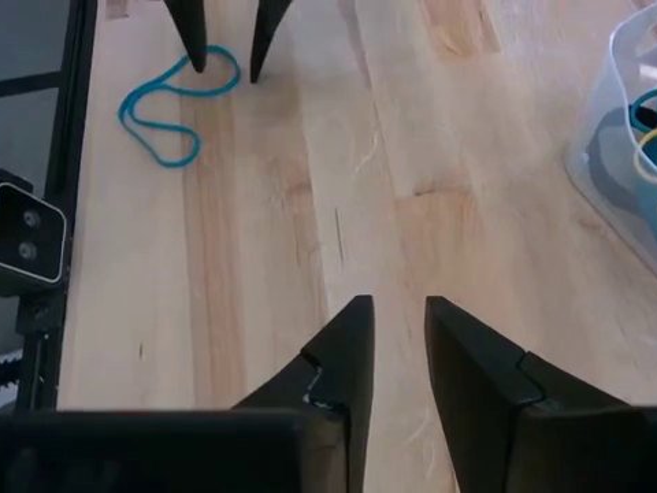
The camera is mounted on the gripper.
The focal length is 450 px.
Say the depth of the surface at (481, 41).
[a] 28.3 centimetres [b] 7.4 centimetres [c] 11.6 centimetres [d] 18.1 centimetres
a

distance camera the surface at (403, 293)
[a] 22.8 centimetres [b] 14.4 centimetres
a

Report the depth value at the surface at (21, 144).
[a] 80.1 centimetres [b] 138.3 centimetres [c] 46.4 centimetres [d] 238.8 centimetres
b

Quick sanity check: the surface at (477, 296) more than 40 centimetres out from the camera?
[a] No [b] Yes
a

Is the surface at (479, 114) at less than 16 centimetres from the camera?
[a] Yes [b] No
b

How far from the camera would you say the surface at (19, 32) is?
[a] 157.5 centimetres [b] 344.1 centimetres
a

